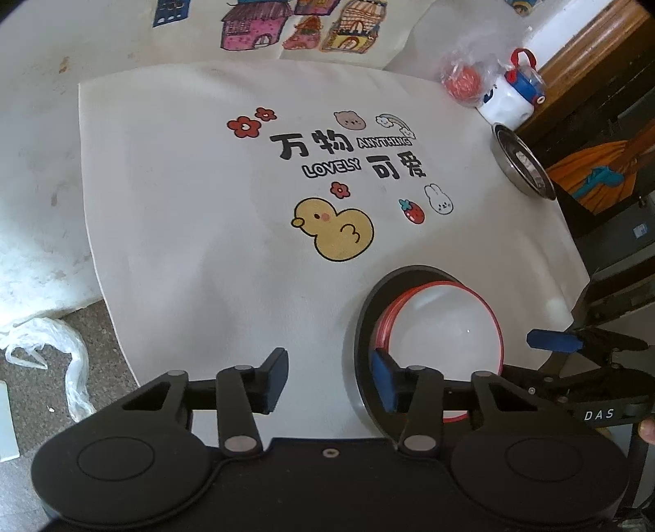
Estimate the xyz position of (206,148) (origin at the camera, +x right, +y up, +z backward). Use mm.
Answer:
(-102, 111, -223)

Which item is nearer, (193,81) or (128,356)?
(128,356)

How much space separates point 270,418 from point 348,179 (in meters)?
0.213

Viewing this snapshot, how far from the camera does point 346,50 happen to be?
0.342m

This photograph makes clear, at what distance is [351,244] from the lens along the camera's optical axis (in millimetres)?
248

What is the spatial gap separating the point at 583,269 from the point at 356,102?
1.768 ft

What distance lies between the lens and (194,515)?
0.037m

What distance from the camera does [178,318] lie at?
17.1 centimetres

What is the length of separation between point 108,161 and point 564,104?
0.855m

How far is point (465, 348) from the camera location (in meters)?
0.174

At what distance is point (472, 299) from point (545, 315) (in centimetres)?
26.4

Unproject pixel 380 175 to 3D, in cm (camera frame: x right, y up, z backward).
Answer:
(5.1, 10.8, -29.5)

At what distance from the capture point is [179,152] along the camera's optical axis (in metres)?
0.211

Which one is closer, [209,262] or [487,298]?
[209,262]

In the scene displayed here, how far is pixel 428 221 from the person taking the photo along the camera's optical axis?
30.0 cm

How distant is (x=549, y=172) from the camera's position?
30.99 inches

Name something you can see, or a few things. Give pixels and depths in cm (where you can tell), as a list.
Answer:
- dark round plate (364, 327): 16.7 cm
- plastic bag (62, 348)

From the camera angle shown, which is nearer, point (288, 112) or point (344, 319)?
point (344, 319)
